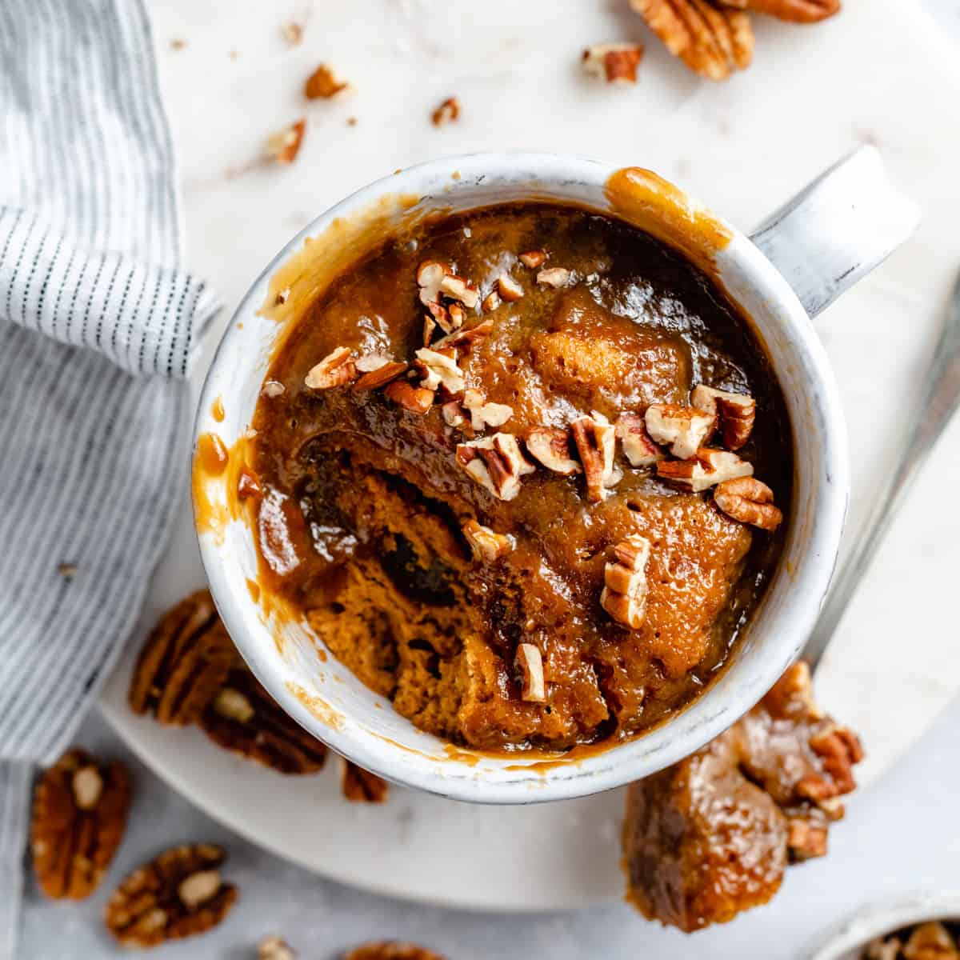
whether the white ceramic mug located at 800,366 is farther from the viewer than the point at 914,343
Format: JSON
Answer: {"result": false}
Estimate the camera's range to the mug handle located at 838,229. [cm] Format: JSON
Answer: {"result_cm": 27.7}
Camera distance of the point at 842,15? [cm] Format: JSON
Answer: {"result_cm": 33.4}
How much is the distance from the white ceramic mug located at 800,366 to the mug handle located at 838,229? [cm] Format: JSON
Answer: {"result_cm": 2.2}
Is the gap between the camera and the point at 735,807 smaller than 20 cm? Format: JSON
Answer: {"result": false}
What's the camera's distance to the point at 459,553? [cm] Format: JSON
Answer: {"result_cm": 29.3}
